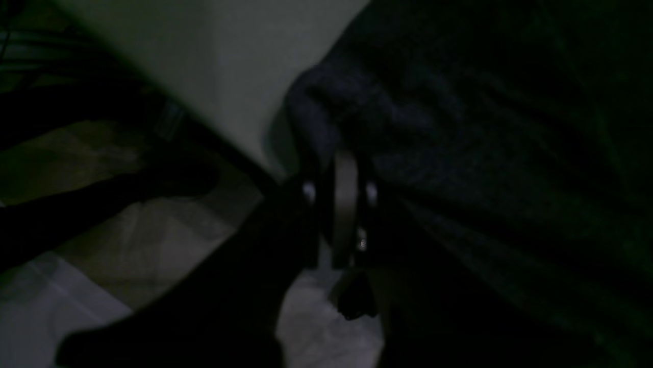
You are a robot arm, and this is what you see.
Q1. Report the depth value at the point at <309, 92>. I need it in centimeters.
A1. Approximately 10.9 centimeters.

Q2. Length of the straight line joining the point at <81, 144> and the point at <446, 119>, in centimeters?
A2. Estimated: 119.8 centimeters.

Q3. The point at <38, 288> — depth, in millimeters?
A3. That's 909 millimeters.

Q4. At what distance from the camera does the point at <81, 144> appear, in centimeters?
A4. I'd say 91.7 centimeters.

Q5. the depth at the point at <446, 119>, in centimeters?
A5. 11.9 centimeters, roughly.

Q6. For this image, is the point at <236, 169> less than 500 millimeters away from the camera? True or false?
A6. false

